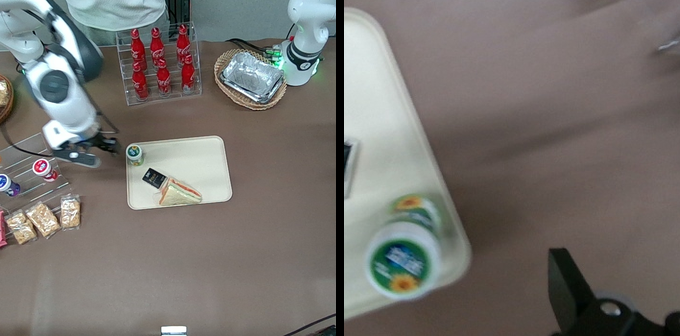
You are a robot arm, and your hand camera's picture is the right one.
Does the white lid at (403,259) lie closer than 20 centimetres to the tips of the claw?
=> yep
